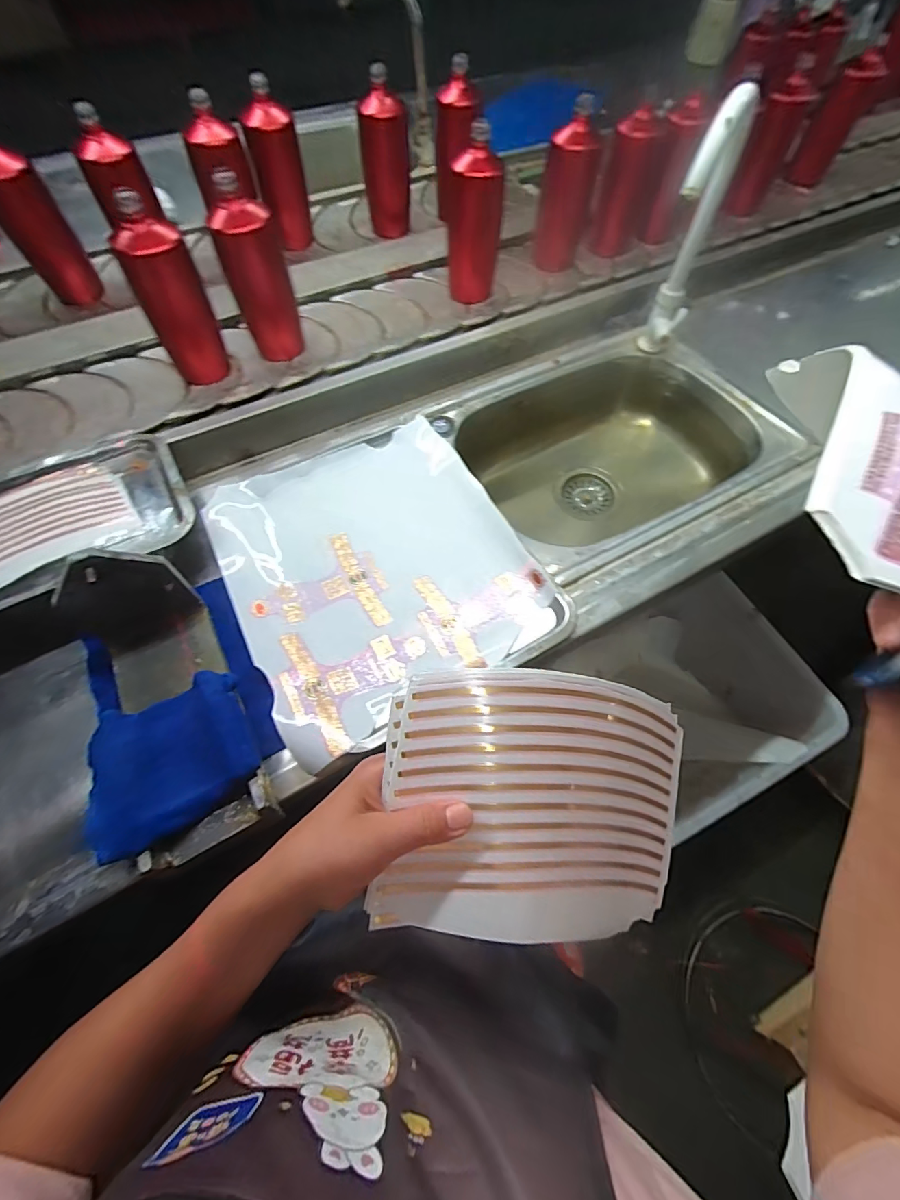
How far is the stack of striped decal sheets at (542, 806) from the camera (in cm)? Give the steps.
Opposite edges: (382, 802), (676, 802)
True size ≈ 20.6 cm
Size in the image = 676 − 382 = 294 px
Focal length ≈ 470 px
Depth = focal length × true size / size in the image = 470 × 20.6 / 294 = 32.9 cm
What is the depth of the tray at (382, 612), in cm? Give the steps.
Opposite edges: (274, 720), (562, 595)
True size ≈ 35.9 cm
Size in the image = √((562 − 274)² + (720 − 595)²) = 314 px
Depth = focal length × true size / size in the image = 470 × 35.9 / 314 = 53.7 cm
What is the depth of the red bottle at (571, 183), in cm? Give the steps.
Opposite edges: (588, 93), (551, 274)
True size ≈ 29.3 cm
Size in the image = √((588 − 551)² + (274 − 93)²) = 185 px
Depth = focal length × true size / size in the image = 470 × 29.3 / 185 = 74.4 cm
